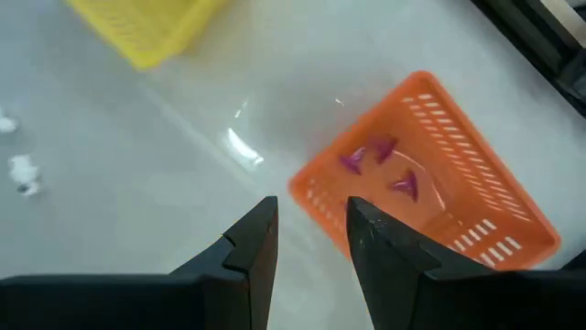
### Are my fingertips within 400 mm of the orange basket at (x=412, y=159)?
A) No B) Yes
B

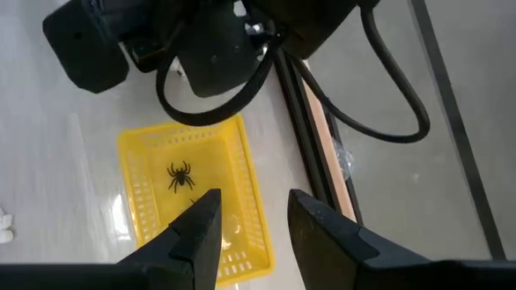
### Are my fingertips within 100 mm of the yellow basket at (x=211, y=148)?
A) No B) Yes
A

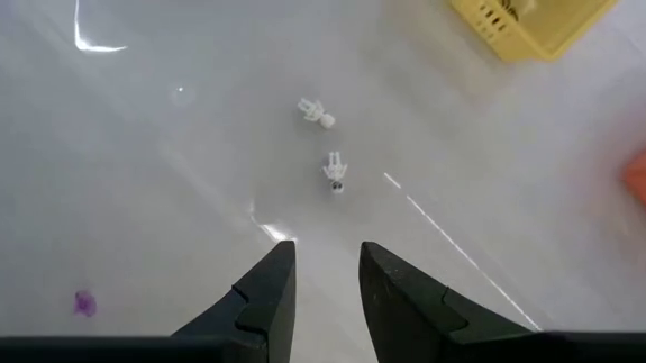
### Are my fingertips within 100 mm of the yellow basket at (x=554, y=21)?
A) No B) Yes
A

